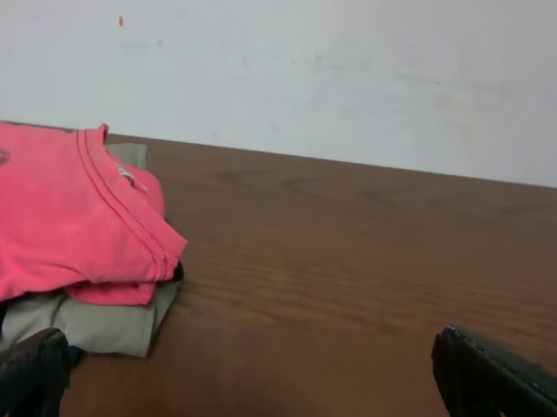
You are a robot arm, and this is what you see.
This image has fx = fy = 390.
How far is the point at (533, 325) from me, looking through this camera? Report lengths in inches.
Approximately 14.5 in.
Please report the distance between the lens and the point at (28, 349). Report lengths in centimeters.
Approximately 7.6 cm.
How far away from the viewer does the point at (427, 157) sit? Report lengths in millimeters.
Approximately 626 mm.
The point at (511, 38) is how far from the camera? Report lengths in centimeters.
Approximately 53.9 cm.
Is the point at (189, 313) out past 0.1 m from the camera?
Yes.
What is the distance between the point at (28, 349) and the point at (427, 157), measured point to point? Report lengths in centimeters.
Approximately 62.9 cm.
